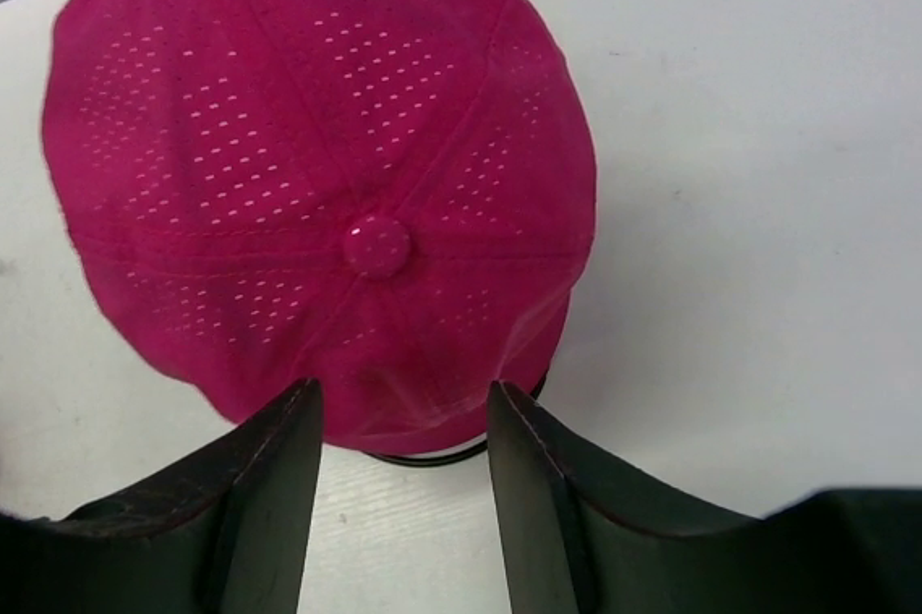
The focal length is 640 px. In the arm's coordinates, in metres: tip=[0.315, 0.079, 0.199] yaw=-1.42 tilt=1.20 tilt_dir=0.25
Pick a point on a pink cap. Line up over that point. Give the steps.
Pink cap: at (320, 156)
Going straight down, the gripper lands at: (414, 400)
Error right in the picture ≈ -0.011 m
Error up in the picture ≈ 0.048 m
Picture right, in the arm's axes = (cos(yaw), sin(yaw)) = (cos(-1.42), sin(-1.42)) = (0.150, -0.989)
Picture up, in the arm's axes = (-sin(yaw), cos(yaw)) = (0.989, 0.150)
Move = error right × picture right + error up × picture up = -0.011 × (0.150, -0.989) + 0.048 × (0.989, 0.150) = (0.046, 0.018) m
Target = tip + move = (0.315, 0.079) + (0.046, 0.018) = (0.361, 0.097) m
Length of the move = √(0.046² + 0.018²) = 0.049 m
Lined up to begin with (within 0.02 m)? 0.049 ≥ 0.02, so no
